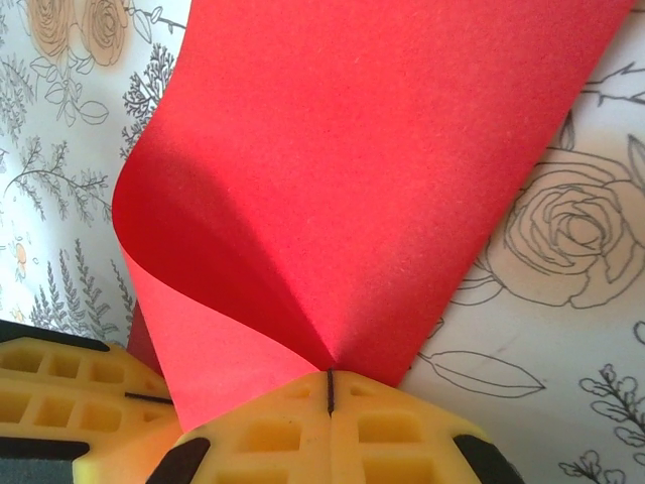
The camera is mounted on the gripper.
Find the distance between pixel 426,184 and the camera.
7.4 centimeters.
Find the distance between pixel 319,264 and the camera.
9.0 centimeters.
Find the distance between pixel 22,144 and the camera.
18.4 centimeters.
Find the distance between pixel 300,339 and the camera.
9.6 centimeters.
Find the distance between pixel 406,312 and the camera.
8.1 centimeters.
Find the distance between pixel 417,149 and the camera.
7.3 centimeters.
